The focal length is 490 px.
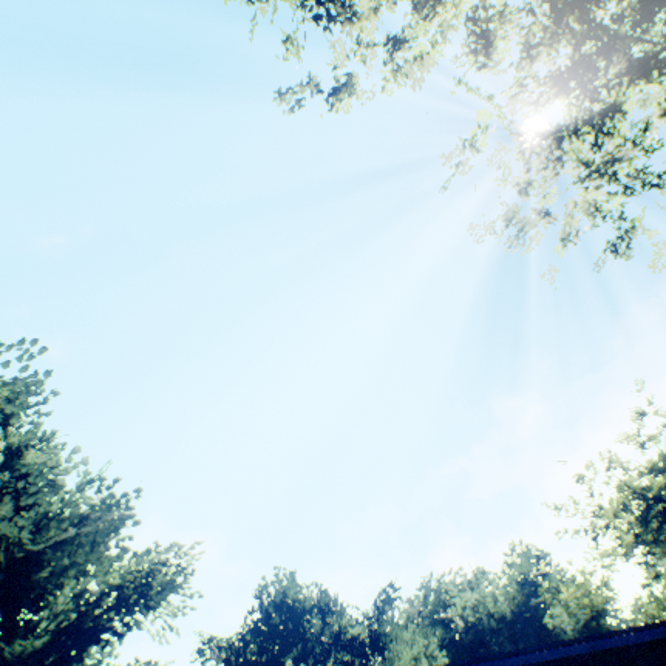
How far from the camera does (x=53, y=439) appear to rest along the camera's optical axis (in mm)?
29824

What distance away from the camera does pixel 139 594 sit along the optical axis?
28.0 m

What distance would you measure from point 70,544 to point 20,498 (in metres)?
3.79

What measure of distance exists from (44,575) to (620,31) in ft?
106

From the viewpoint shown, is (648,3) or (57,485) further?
(57,485)

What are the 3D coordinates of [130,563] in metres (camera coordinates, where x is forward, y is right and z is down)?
(30.25, -12.52, 14.47)

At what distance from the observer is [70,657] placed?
83.2 ft

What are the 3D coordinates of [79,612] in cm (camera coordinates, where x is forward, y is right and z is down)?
(2740, -1427, 1594)

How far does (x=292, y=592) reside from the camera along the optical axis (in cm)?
4773

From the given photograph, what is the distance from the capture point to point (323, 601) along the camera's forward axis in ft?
152

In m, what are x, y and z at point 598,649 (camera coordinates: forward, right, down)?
(6.90, 3.99, 4.77)

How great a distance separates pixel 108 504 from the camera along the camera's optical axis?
30.9 m

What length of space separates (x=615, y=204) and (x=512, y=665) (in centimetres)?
1091

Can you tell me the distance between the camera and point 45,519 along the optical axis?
25.7 metres

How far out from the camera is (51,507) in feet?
92.2

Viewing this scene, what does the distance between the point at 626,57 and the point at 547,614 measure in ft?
278

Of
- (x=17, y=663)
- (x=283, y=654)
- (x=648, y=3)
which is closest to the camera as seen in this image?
(x=648, y=3)

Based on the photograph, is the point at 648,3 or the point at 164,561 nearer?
the point at 648,3

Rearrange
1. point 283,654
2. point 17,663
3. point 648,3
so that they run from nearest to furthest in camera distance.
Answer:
point 648,3, point 17,663, point 283,654

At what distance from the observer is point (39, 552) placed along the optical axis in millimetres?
26348

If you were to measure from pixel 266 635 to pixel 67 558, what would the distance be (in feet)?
85.1

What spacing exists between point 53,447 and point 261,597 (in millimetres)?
28511

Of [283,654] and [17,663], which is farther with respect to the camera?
[283,654]
